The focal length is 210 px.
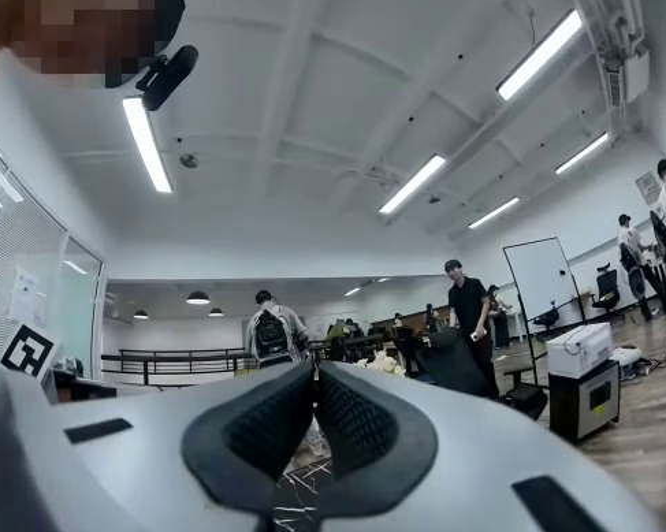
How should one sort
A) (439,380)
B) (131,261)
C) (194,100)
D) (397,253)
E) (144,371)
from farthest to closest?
1. (397,253)
2. (131,261)
3. (144,371)
4. (194,100)
5. (439,380)

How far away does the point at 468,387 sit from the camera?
1.231 m

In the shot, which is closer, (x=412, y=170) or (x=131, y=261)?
(x=131, y=261)

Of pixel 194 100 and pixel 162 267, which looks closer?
pixel 194 100

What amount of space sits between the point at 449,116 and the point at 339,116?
1591 millimetres

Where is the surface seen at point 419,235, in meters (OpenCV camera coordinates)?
(2.244, -0.778, 5.138)

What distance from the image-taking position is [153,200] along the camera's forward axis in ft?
9.069

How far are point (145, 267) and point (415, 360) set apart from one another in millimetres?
4310

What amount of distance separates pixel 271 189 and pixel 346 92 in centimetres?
208.8

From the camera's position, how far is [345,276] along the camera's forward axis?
12.916 ft

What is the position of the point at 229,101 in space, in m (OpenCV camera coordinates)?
(-1.251, -2.032, 1.944)

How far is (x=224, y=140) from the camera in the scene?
2.428 metres

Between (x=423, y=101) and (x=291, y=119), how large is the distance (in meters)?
1.756

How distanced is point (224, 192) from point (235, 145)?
1119 millimetres

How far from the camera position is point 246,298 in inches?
178.88

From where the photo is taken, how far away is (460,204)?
4276mm

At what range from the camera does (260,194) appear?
3533 mm

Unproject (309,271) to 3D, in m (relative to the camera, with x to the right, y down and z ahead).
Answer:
(-0.418, 0.098, 3.678)

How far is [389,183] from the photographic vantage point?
293.7 centimetres

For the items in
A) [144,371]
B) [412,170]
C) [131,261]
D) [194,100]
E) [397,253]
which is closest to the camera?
[194,100]

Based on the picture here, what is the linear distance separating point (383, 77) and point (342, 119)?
0.786 m

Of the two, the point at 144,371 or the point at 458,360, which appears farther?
the point at 144,371

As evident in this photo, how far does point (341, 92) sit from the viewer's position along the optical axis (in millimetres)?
2133
